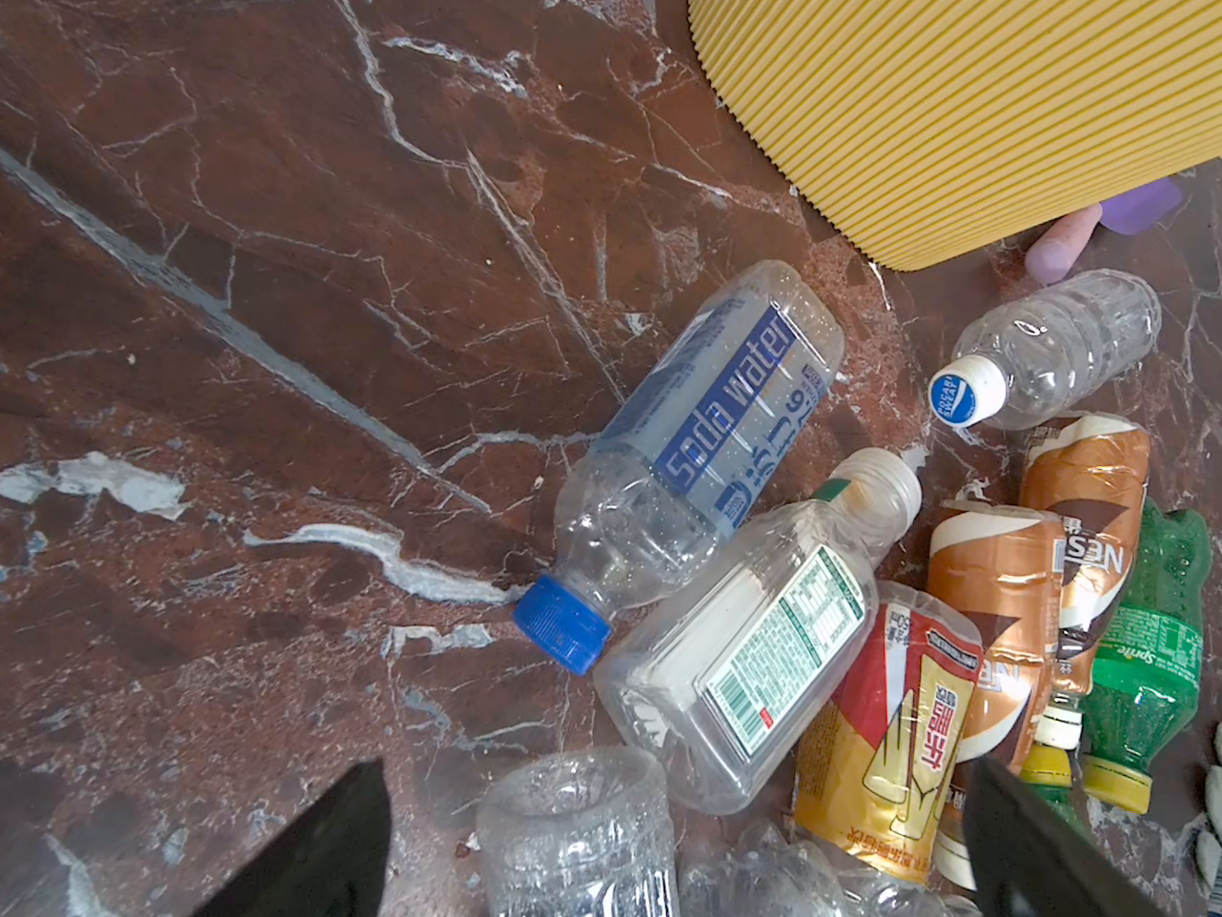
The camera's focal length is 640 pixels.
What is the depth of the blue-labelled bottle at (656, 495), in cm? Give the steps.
True size ≈ 15.9 cm
Edges: (539, 644), (816, 296)
Apparent size = sqrt((816 - 539)^2 + (644 - 296)^2) = 445 px
Distance = focal length * true size / apparent size = 640 * 15.9 / 445 = 22.9 cm
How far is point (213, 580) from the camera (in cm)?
20.1
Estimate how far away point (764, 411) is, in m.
0.24
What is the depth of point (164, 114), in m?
0.21
